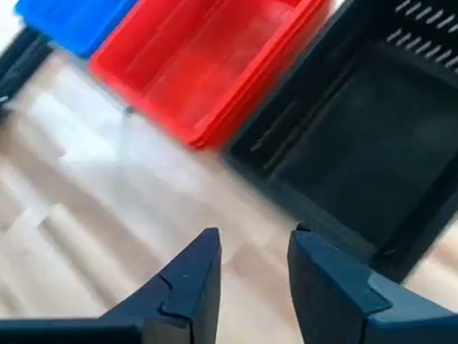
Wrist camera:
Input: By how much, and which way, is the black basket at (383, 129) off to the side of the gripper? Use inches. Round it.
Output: 4 in to the right
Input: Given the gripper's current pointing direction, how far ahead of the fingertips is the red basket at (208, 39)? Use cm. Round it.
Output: About 24 cm
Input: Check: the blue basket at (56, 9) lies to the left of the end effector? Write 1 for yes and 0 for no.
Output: 1
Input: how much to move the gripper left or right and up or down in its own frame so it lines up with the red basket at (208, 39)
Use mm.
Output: 22 mm to the left, then 60 mm up
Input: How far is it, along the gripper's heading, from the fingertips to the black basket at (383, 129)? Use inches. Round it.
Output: About 6 in
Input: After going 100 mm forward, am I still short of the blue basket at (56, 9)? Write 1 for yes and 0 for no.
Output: 1
